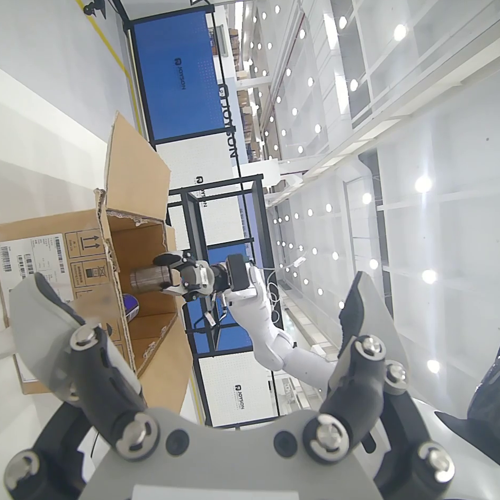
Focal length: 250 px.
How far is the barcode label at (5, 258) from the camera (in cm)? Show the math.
Real size ~ 3.3 cm
Opposite edges: (4, 246), (7, 272)
Size in pixels = sqrt((7 - 4)**2 + (272 - 246)**2) = 26 px
Depth = focal length * real size / size in pixels = 250 * 3.3 / 26 = 31.7 cm
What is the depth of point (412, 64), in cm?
368.4
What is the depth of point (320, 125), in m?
5.483
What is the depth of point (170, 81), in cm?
303.2
